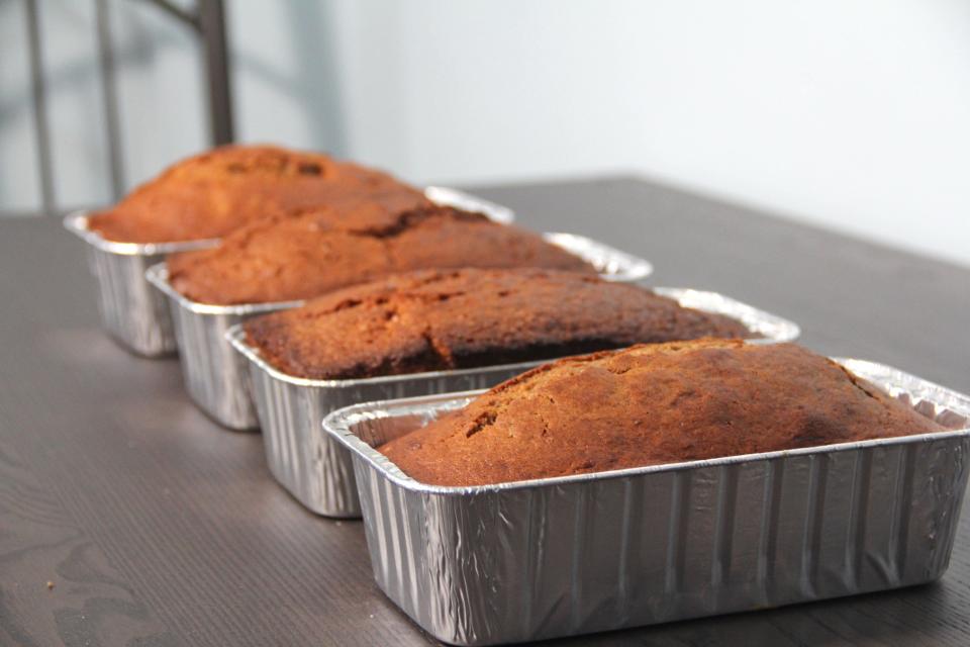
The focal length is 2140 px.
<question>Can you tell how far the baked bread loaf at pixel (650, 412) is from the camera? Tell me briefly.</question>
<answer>Around 0.760 meters.</answer>
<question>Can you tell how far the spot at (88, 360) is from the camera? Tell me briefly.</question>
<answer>Around 1.107 meters.</answer>
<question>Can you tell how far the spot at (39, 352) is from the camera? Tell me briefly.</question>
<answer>Around 1.116 meters.</answer>
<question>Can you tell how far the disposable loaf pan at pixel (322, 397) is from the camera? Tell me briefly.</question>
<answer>Around 0.868 meters.</answer>
